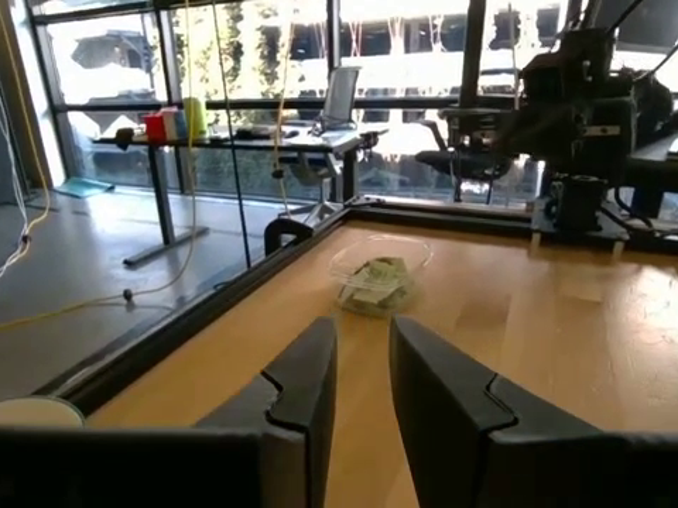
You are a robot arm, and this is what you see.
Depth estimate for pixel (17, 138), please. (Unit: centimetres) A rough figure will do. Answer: Depth: 375 centimetres.
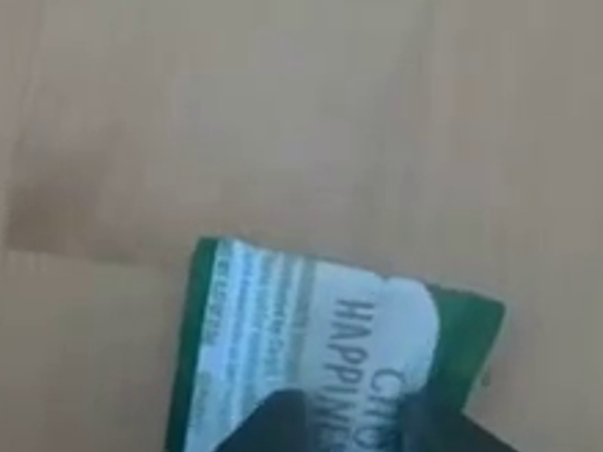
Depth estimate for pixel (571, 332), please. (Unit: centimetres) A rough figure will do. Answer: Depth: 10 centimetres.
